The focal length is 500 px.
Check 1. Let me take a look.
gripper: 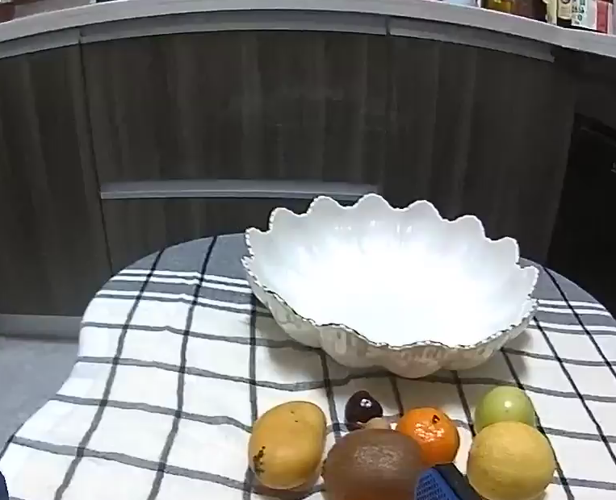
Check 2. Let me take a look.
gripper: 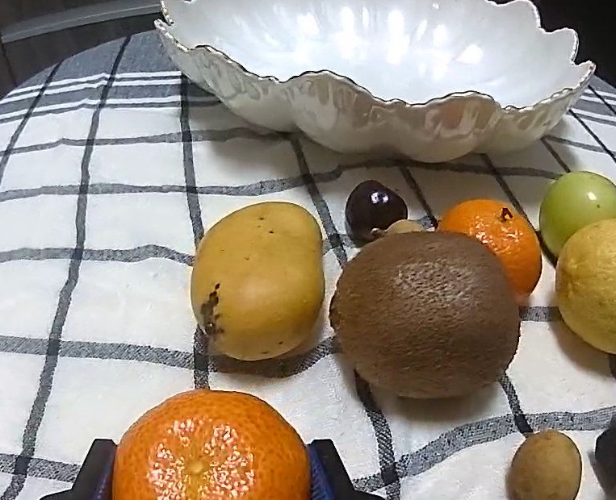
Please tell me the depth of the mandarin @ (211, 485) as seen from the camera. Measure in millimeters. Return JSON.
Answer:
{"value_mm": 86}
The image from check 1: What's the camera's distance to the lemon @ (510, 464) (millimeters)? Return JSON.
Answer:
{"value_mm": 268}
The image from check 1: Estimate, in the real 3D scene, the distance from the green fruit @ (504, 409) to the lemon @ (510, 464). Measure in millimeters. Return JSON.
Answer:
{"value_mm": 59}
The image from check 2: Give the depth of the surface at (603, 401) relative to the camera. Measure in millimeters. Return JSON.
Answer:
{"value_mm": 170}
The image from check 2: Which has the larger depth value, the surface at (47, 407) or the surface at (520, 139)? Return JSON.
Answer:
{"value": "surface at (520, 139)"}
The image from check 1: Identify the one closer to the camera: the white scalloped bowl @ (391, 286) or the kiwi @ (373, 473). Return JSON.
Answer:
{"value": "kiwi"}
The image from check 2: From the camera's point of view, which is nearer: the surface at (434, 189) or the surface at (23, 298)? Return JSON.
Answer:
{"value": "surface at (23, 298)"}
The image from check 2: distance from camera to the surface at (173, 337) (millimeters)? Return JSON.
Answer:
{"value_mm": 181}
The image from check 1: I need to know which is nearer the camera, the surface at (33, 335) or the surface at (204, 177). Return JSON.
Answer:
{"value": "surface at (204, 177)"}
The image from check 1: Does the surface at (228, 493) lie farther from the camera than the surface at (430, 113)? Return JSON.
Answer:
{"value": false}
